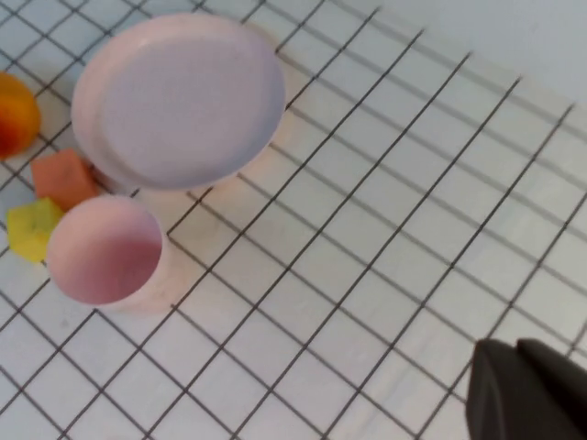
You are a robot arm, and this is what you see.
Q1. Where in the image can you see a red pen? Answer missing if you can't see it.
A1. missing

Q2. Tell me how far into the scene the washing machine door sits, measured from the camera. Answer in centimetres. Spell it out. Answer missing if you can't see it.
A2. missing

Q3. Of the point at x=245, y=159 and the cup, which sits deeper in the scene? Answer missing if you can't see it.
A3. The point at x=245, y=159.

